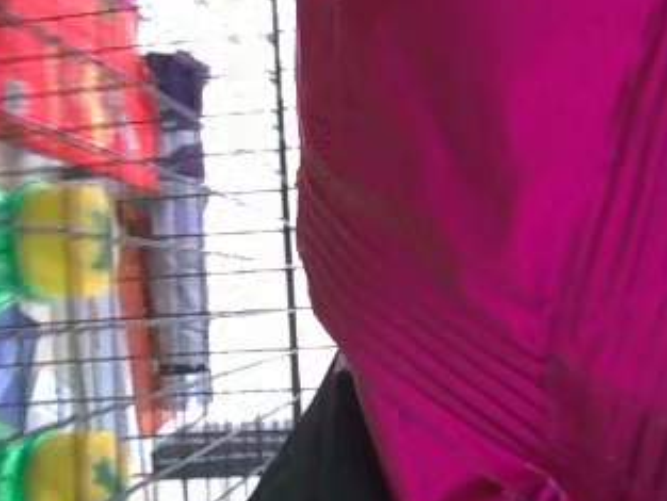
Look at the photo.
Judging from the image, how far is point [457, 109] from point [369, 408]?
Options: 1.4cm | 4.3cm | 2.4cm
2.4cm
So is point [495, 487] further from the camera than 10cm, would you say?
Options: Yes | No
No
Distance between point [495, 487] and point [408, 455] please
0.7cm
depth from camera for point [408, 455]
Options: 6.4cm | 3.3cm | 12.2cm | 1.7cm
6.4cm
Estimate depth: point [369, 408].
Options: 11.4cm | 6.7cm
6.7cm
Looking at this photo, what's the depth of point [544, 485]?
Options: 10.7cm | 19.1cm | 6.0cm | 34.1cm
6.0cm
